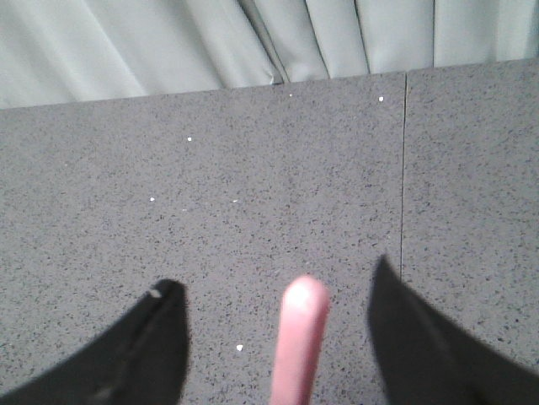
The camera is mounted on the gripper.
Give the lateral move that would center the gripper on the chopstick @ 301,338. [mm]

4 millimeters right

